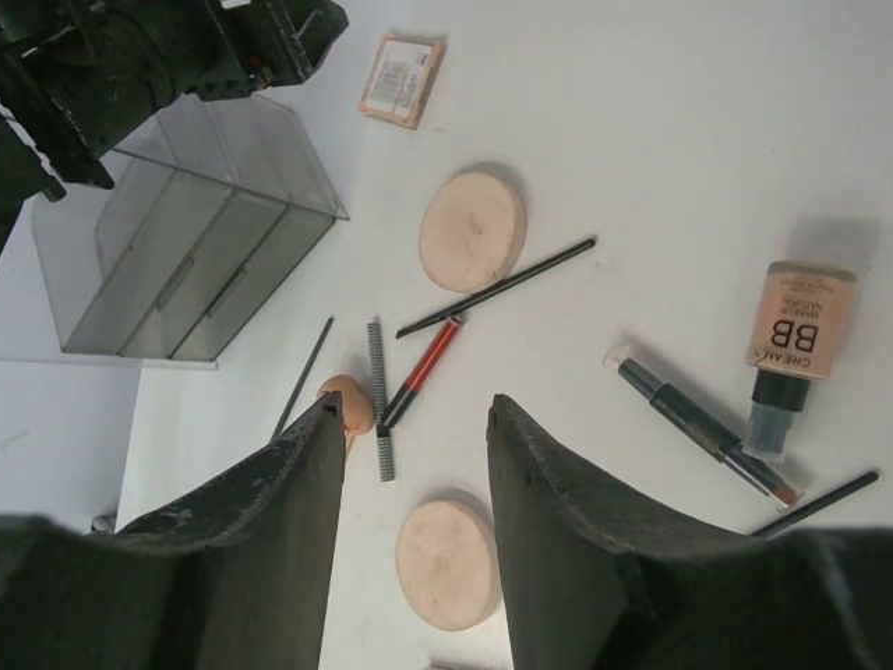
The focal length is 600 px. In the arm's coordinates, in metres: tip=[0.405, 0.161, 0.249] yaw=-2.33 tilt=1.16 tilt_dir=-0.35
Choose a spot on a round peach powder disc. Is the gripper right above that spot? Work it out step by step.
Round peach powder disc: pixel (476, 222)
Where the gripper would land: (713, 401)
Offset right in the image ≈ -0.151 m
Offset up in the image ≈ 0.127 m
Image right, in the arm's axes = (cos(yaw), sin(yaw)) = (cos(-2.33), sin(-2.33)) = (-0.688, -0.725)
Image up, in the arm's axes = (-sin(yaw), cos(yaw)) = (0.725, -0.688)
Move = offset right × image right + offset up × image up = -0.151 × (-0.688, -0.725) + 0.127 × (0.725, -0.688) = (0.196, 0.022) m
New position = tip + move = (0.405, 0.161) + (0.196, 0.022) = (0.601, 0.183) m
Distance to move = √(0.196² + 0.022²) = 0.197 m
Lined up (within 0.02 m)? 0.197 ≥ 0.02, so no
